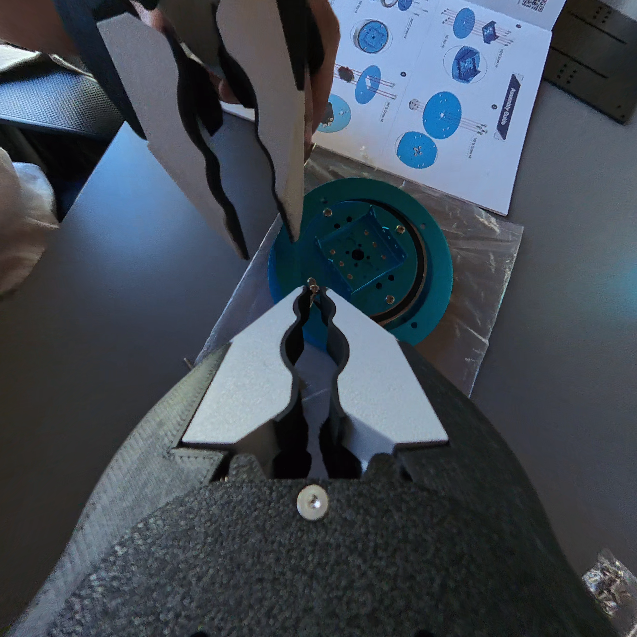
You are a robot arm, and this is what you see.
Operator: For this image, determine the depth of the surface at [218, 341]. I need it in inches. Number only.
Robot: 7.0
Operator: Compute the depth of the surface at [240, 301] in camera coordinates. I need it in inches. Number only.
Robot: 7.2
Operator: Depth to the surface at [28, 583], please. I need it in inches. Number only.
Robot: 5.6
